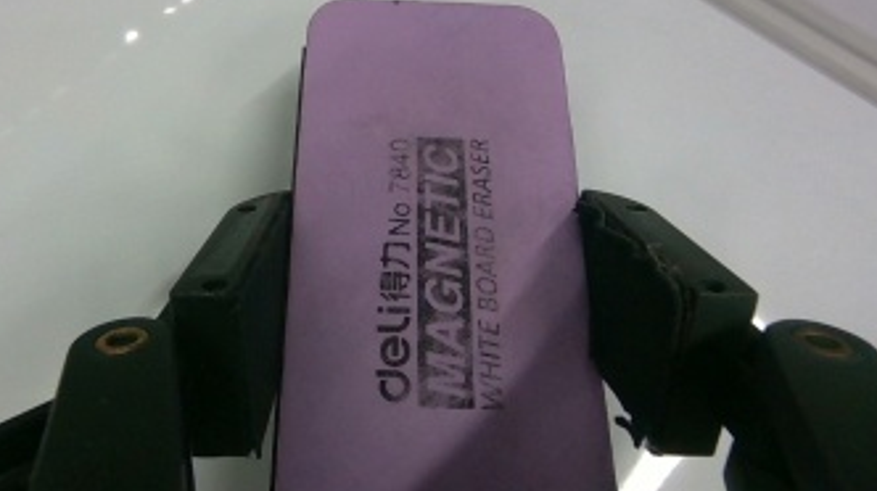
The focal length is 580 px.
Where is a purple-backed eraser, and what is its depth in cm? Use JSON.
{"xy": [445, 434], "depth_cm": 7.7}
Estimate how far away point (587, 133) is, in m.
0.142
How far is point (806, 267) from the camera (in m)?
0.131
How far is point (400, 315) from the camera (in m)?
0.083
